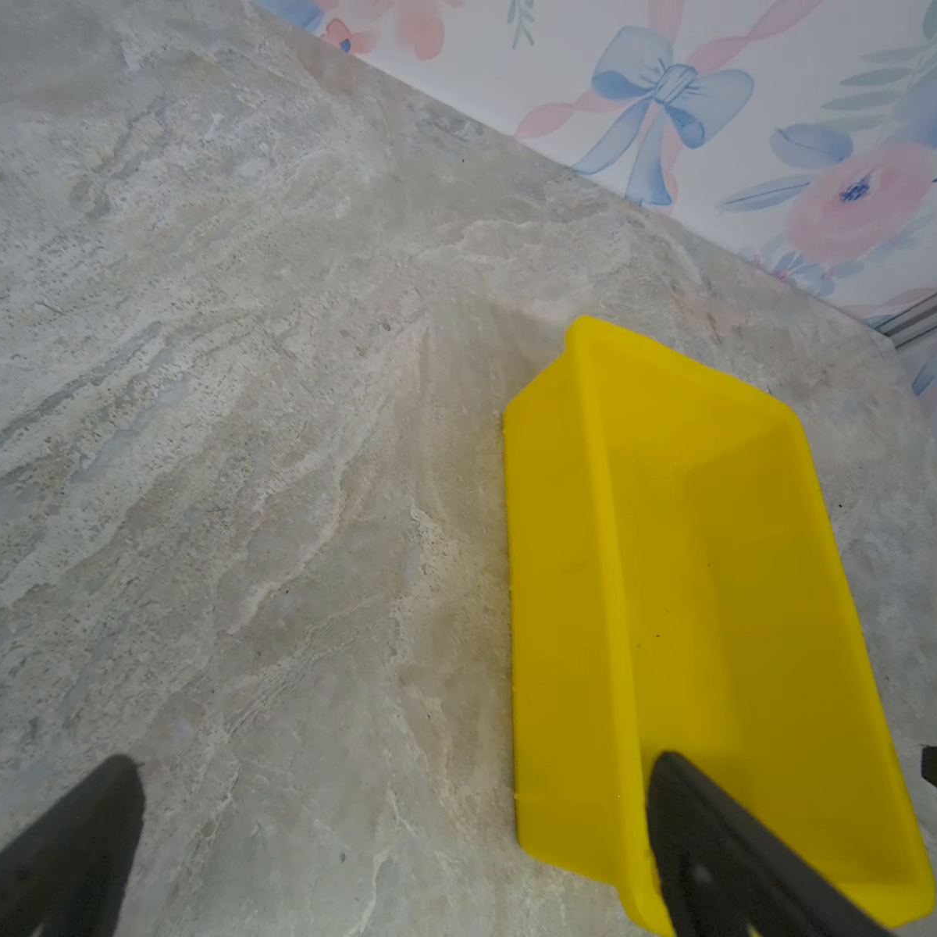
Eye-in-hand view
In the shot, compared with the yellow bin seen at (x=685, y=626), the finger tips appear lower.
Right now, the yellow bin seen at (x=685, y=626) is 28.3 cm from the gripper tips.
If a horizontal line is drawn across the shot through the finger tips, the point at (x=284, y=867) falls below it.
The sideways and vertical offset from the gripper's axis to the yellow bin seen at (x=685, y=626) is 17.6 cm to the right and 12.8 cm down.
